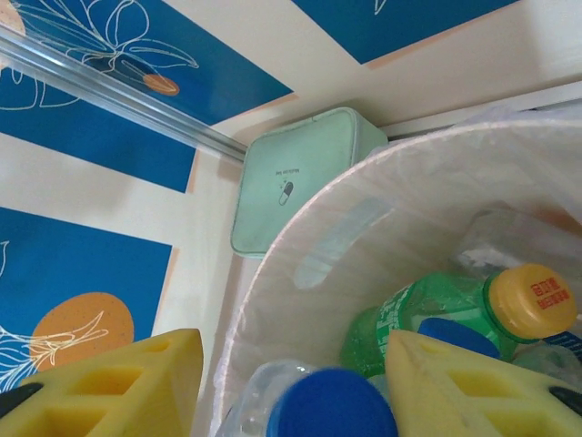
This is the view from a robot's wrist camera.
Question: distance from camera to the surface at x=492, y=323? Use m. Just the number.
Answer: 0.154

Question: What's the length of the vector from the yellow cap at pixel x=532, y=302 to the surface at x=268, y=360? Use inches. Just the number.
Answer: 6.1

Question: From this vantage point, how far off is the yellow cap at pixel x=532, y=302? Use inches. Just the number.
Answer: 5.6

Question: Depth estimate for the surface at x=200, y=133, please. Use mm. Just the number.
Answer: 728

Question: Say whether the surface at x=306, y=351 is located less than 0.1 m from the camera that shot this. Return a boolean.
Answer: false

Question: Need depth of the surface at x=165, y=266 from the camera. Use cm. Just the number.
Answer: 69.6

